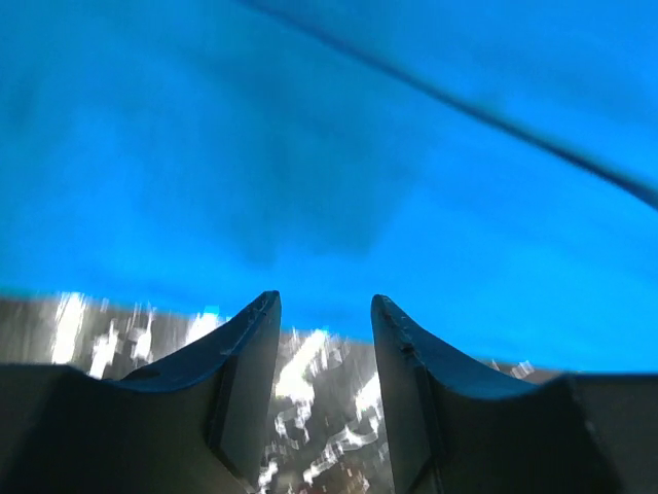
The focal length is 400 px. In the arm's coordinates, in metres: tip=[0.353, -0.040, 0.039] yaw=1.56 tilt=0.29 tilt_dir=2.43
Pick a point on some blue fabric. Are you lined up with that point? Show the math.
Blue fabric: pixel (202, 153)
Going straight down, the gripper lands at: (316, 268)
Gap right in the image ~ -0.037 m
Gap up in the image ~ 0.052 m
Image right, in the arm's axes = (cos(yaw), sin(yaw)) = (cos(1.56), sin(1.56)) = (0.011, 1.000)
Image up, in the arm's axes = (-sin(yaw), cos(yaw)) = (-1.000, 0.011)
Move = gap right * image right + gap up * image up = -0.037 * (0.011, 1.000) + 0.052 * (-1.000, 0.011) = (-0.052, -0.036) m
Goal = tip + move = (0.353, -0.040) + (-0.052, -0.036) = (0.301, -0.076) m
Length of the move = sqrt((-0.052)**2 + (-0.036)**2) = 0.063 m
Lined up (within 0.02 m)? 0.063 >= 0.02, so no
